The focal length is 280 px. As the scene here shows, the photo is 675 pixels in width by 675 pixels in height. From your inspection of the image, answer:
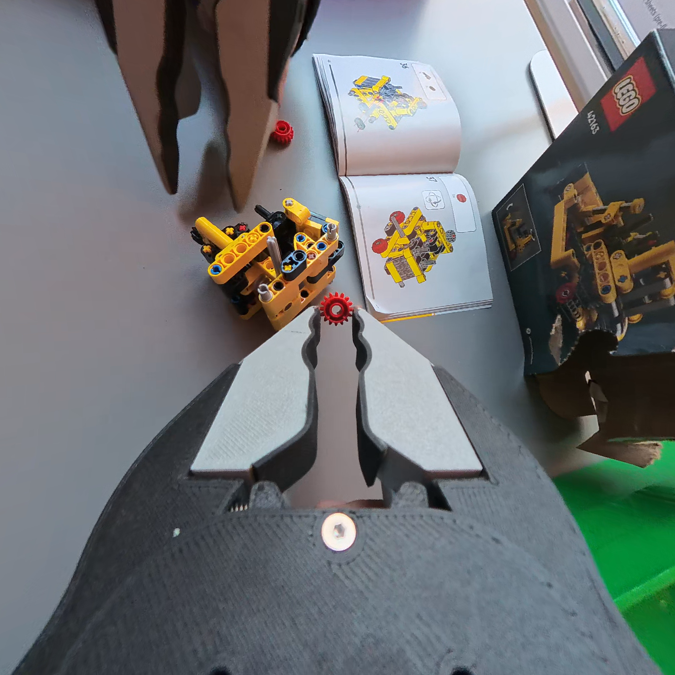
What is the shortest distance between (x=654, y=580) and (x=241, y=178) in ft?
0.806

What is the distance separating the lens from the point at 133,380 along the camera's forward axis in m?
0.167

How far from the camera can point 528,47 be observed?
294mm

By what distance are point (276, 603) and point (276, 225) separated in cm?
15.4

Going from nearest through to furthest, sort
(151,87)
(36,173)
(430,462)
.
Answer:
(430,462)
(151,87)
(36,173)

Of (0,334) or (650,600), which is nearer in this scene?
(0,334)

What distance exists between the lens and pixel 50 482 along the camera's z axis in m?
0.150

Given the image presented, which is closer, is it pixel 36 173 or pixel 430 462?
pixel 430 462

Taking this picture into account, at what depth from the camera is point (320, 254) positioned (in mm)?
148

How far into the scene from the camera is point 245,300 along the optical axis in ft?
0.552

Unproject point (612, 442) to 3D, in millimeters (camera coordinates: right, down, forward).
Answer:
(179, 68, 184)

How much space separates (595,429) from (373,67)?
1.104ft

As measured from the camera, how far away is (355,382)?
0.189m

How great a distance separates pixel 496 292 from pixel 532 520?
0.201 meters

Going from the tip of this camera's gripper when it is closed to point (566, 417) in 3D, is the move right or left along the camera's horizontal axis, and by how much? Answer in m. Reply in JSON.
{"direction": "right", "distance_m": 0.167}

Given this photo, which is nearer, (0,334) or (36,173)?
(0,334)

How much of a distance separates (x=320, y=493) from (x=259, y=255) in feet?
0.468

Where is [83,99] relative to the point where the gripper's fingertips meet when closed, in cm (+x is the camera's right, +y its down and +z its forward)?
(-17.9, -15.4, 4.7)

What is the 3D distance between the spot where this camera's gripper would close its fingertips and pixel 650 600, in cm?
28.3

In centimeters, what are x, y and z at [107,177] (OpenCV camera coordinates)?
(-15.5, -10.8, 19.1)

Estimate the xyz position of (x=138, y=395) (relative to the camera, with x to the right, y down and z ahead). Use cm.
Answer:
(-11.7, 3.4, 16.6)

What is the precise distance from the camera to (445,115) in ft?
0.735

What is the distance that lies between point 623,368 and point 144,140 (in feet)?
1.161

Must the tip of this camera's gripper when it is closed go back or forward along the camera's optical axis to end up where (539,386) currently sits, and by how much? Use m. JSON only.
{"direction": "forward", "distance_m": 0.057}

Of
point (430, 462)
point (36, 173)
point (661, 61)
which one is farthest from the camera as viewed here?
point (36, 173)

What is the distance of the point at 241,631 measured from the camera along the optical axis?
3.9 cm

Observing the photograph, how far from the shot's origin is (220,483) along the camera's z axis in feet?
0.202
